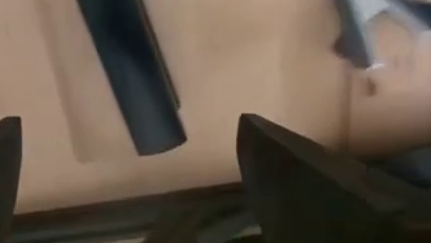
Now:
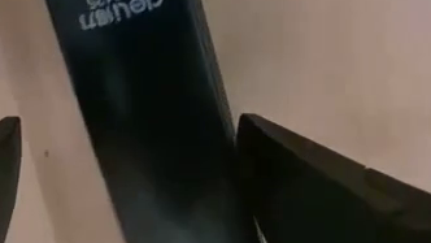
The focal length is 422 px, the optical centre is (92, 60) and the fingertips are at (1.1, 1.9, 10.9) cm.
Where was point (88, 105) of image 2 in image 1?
[90, 21]
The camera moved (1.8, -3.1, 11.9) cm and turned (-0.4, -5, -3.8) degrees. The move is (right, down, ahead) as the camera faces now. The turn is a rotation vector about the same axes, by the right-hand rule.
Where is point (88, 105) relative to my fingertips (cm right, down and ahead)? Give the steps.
Match in image 1: (90, 21)
Lens distortion: small
With the camera's turn undone = (90, 21) rotated by (0.4, 5, 3.8) degrees = (130, 19)
Parallax in y = 19 - 105 = -86 px
Pixels from centre = 19 - 60 = -41 px
Depth = (focal length * move down - pixels from centre * move ahead) / parallax = (422 * (-3.1) - (-41) * 11.9) / (-86) = (-1308.2 - (-487.9)) / (-86) = -820.3 / (-86) = 9.5 cm
Right of the camera = (x - centre x) * depth / focal length = (88 - 92) * 9.5 / 422 = -0.1 cm
Down from the camera = (y - centre y) * depth / focal length = (105 - 60) * 9.5 / 422 = 1.0 cm
From the fingertips = (right, down, depth) - fingertips = (-0.1, 1.0, 9.5) - (1.1, 1.9, 10.9) = (-1.2, -0.9, -1.4) cm
Would closing now pinch that exact spot? maybe
